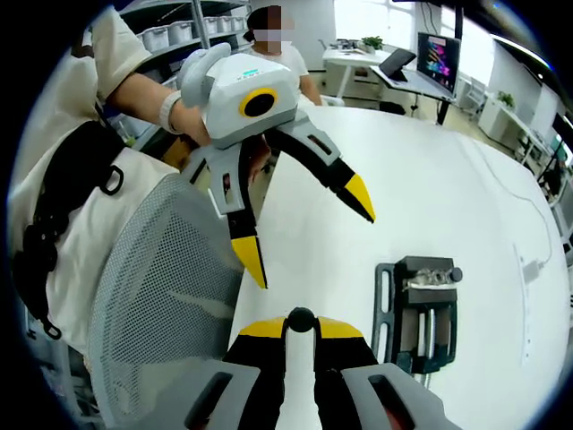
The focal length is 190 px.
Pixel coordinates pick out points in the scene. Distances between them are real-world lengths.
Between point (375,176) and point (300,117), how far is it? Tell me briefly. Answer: Going straight from point (300,117) to point (375,176) covers 22.8 centimeters.
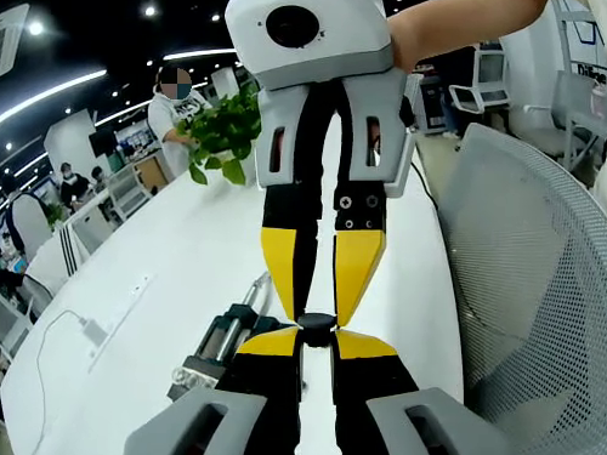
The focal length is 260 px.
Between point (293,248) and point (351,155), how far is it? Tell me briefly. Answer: Going straight from point (351,155) to point (293,248) covers 5.2 centimeters.
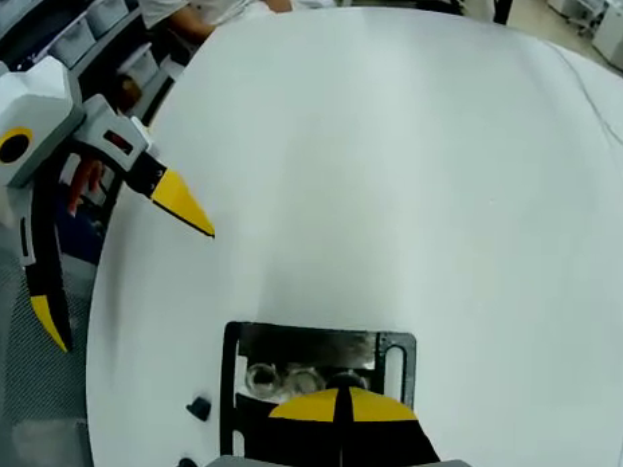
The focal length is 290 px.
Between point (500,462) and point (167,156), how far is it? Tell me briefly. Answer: Going straight from point (167,156) to point (500,462) covers 43.1 centimeters.
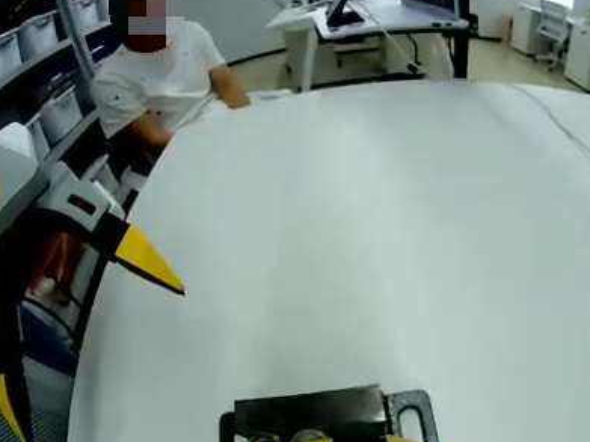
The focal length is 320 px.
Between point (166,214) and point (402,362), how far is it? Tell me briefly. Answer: Going straight from point (402,362) to point (166,214) covers 31.0 centimeters.
